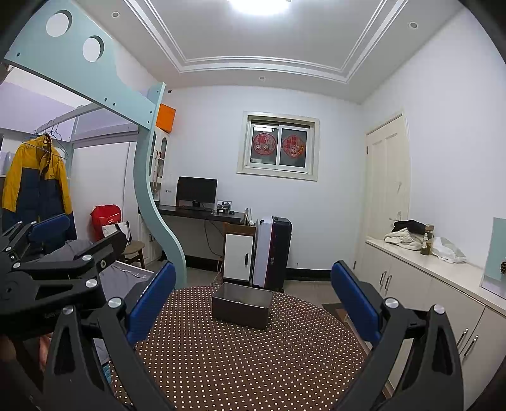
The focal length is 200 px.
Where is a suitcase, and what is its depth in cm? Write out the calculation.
Position in the image: (273, 230)
Edges: (255, 251), (288, 255)
Span in pixels = sqrt((288 - 255)**2 + (255 - 251)**2) = 33 px
Actual span ~ 32.3 cm
Distance = focal length * actual span / span in pixels = 200 * 32.3 / 33 = 195.8 cm
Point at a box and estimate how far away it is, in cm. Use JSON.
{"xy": [239, 304], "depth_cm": 41.1}
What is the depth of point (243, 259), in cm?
181.2
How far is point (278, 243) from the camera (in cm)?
186.5
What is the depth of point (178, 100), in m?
2.359
